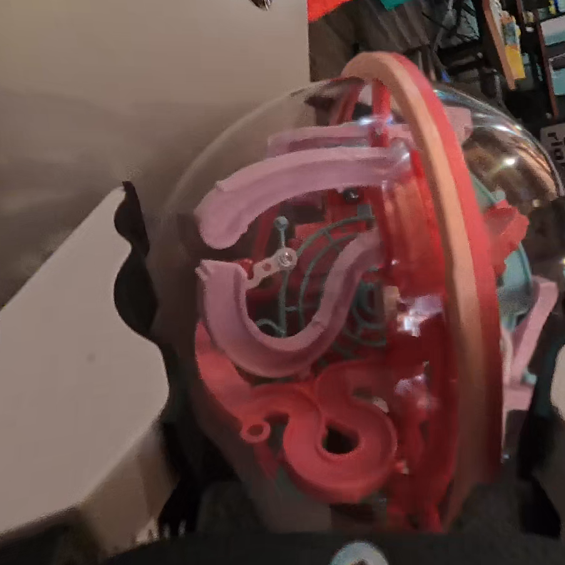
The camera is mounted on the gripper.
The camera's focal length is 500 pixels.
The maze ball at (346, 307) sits 12.3 cm from the camera.
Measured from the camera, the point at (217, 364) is 13.3 cm away.
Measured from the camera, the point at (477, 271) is 9.8 cm away.
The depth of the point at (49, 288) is 9.9 cm.
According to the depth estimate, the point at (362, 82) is 13.2 cm from the camera.
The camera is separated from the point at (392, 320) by 11.8 cm.
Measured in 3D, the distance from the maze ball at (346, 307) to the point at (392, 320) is 1.2 cm.
